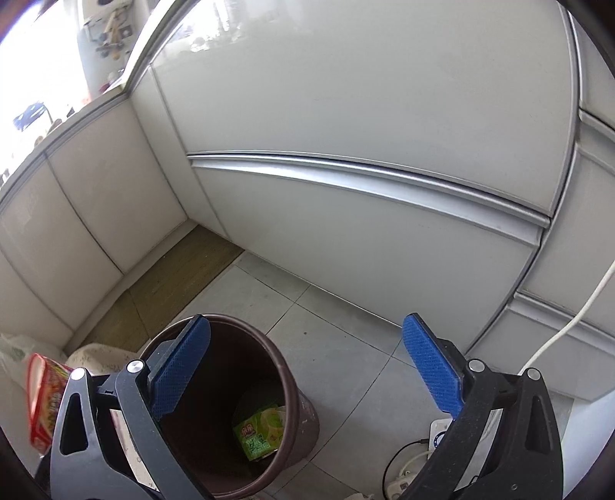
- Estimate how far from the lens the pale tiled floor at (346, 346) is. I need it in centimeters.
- roughly 51.6 cm
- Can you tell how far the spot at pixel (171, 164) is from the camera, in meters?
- roughly 0.691 m
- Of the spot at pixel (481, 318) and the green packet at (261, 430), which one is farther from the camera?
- the green packet at (261, 430)
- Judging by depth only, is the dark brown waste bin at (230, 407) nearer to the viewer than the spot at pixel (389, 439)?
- no
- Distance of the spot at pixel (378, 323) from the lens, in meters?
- roughly 0.535 m
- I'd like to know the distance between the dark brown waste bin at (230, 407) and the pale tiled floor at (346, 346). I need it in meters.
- roughly 0.303 m
